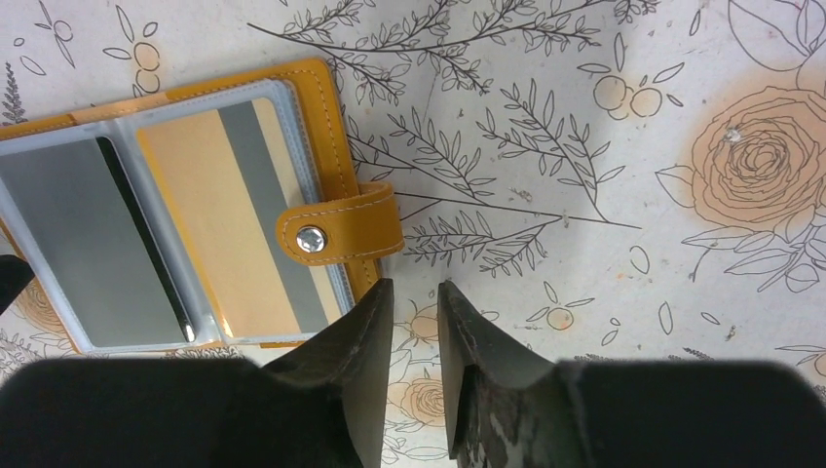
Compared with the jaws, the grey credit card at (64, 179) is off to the left.
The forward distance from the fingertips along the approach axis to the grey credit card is 3 centimetres.
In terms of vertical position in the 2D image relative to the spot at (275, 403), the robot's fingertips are further up.
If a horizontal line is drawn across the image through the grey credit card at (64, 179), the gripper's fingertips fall below it.
